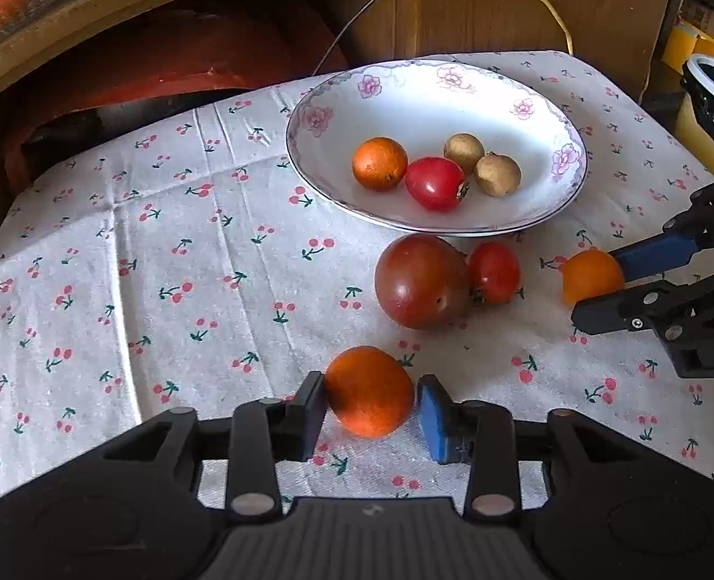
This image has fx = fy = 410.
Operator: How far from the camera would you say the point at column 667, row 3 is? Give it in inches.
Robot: The camera is 13.7 in from the point at column 667, row 3.
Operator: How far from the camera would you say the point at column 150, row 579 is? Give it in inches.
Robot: The camera is 1.5 in from the point at column 150, row 579.
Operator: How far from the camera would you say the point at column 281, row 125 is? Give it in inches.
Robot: The camera is 11.0 in from the point at column 281, row 125.
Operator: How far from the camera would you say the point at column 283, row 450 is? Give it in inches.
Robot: The camera is 4.2 in from the point at column 283, row 450.
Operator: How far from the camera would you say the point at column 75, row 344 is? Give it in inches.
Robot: The camera is 7.2 in from the point at column 75, row 344.
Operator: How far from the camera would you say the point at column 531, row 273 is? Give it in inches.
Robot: The camera is 8.1 in from the point at column 531, row 273.
